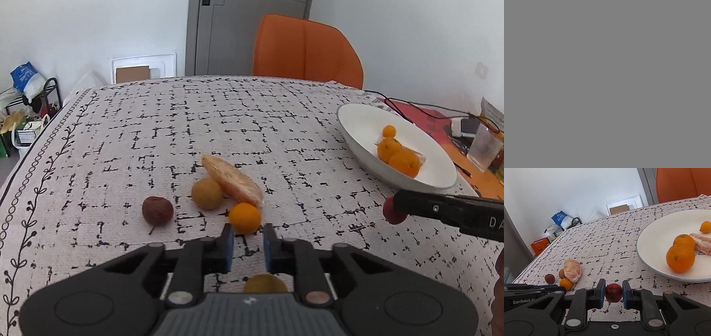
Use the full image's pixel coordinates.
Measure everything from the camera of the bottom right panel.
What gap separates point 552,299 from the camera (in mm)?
85

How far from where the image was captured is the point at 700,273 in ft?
0.535

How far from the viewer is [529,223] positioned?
7.650 feet

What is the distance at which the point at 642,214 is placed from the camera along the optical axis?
424 mm

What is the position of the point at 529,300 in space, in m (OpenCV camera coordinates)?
(-0.104, 0.065, 0.156)

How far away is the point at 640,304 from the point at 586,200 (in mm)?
1903

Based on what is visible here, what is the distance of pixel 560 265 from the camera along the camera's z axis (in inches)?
13.76

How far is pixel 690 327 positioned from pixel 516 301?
181mm

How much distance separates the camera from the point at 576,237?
0.488 meters

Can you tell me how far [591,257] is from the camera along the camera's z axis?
33.2cm

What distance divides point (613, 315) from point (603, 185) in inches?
67.84

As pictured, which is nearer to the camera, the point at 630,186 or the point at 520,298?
the point at 520,298

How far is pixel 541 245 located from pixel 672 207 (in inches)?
96.15

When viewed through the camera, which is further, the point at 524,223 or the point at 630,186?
the point at 524,223

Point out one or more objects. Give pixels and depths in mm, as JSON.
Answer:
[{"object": "white plate", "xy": [657, 230], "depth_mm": 265}, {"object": "dark red fruit", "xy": [614, 293], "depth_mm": 120}, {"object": "small orange fruit", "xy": [706, 227], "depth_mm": 215}]

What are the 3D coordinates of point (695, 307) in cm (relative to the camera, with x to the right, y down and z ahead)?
(5.0, 3.3, 6.4)

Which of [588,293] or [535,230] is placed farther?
[535,230]

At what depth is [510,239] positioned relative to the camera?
7.319 ft
